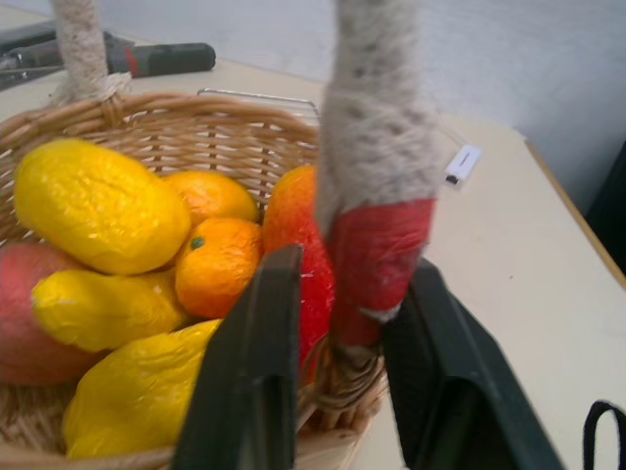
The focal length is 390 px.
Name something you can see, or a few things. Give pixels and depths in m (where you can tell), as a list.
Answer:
- red-and-yellow fruit (311, 265)
- basket (197, 137): 0.247 m
- pink fruit (29, 324): 0.156 m

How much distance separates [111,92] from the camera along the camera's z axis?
8.52 inches

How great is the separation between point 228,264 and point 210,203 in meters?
0.047

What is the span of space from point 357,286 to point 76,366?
0.536 feet

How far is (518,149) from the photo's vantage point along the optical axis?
0.634 m

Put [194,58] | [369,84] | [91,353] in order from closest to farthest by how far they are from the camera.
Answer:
[369,84], [91,353], [194,58]

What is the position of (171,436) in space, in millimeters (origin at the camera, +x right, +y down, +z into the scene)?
(-49, 72, 137)

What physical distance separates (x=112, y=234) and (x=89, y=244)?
0.010m

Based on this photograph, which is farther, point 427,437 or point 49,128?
point 49,128

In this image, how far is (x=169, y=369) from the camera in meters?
0.145

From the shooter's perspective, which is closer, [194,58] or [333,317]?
[333,317]

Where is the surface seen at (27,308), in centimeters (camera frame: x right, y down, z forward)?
(-11.4, 3.0, 15.6)

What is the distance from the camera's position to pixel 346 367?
83 millimetres

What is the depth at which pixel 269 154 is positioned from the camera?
0.254 meters

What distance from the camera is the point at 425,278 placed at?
0.235 ft

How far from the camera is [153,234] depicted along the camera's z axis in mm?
176

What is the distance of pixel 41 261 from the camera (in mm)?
168

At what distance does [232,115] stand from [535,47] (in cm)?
55.4
